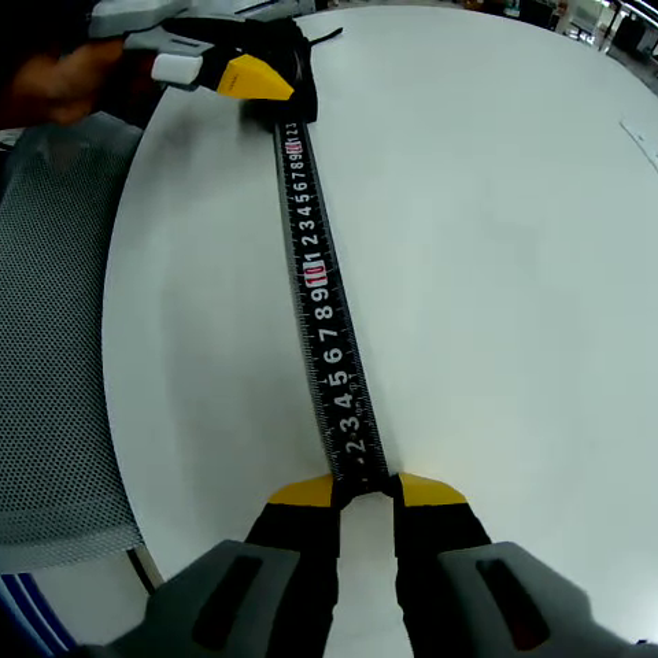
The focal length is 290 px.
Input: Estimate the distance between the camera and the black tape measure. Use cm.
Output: 12 cm.
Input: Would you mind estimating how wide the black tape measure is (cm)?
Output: 2 cm.
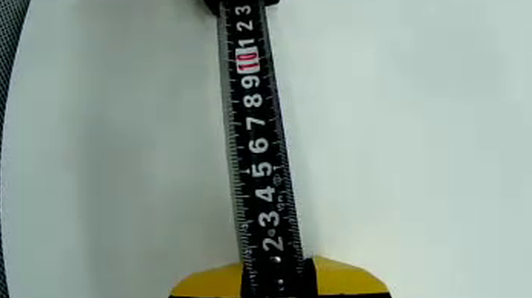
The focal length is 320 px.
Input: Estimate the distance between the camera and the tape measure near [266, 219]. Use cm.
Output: 12 cm.
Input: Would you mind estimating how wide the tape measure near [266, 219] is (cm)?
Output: 2 cm.
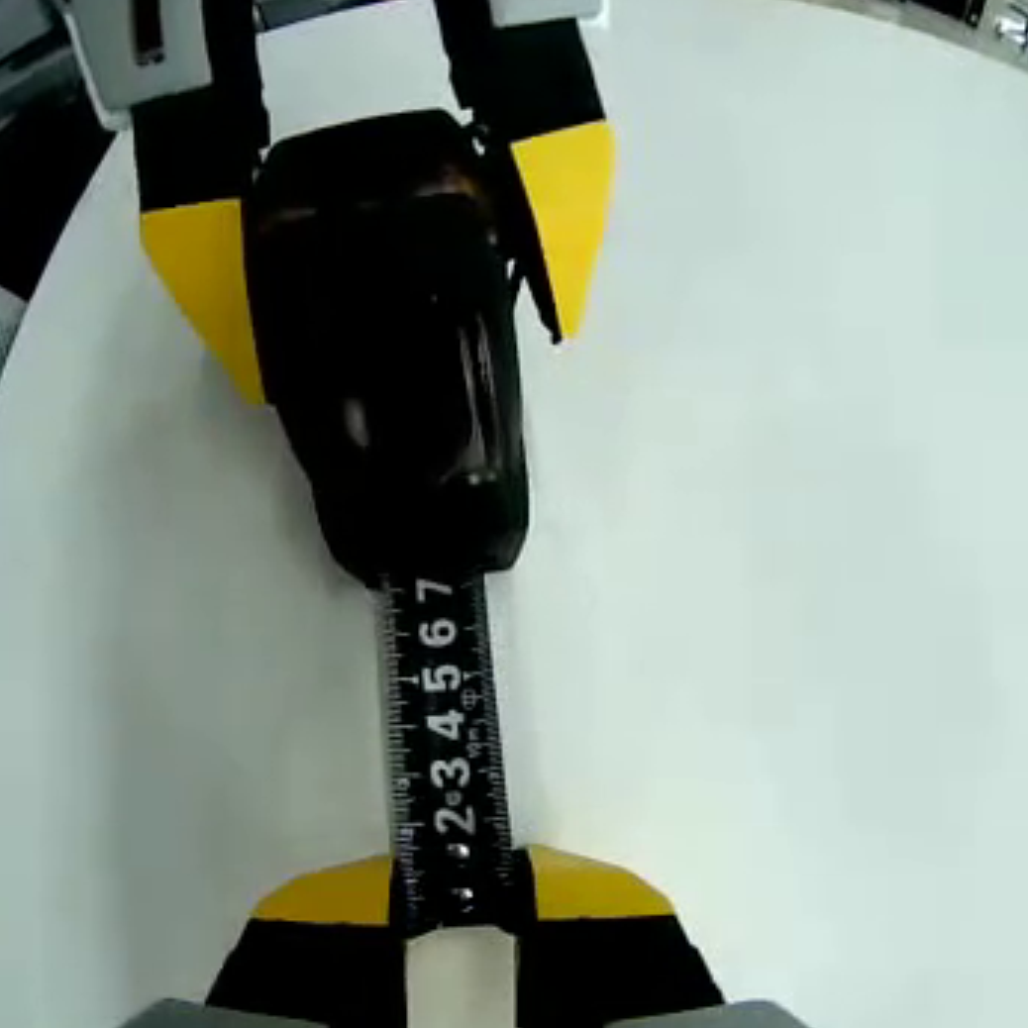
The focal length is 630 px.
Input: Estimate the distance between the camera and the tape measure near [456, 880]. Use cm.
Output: 11 cm.
